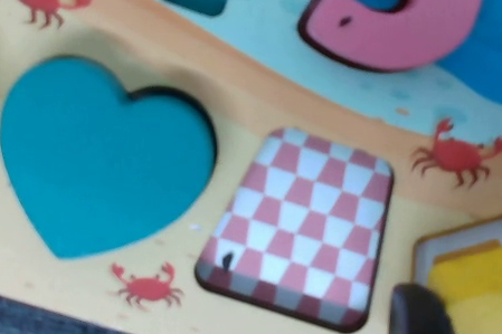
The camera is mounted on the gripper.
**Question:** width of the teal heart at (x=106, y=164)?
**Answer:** 29 millimetres

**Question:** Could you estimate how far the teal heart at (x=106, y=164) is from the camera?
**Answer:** 96 millimetres

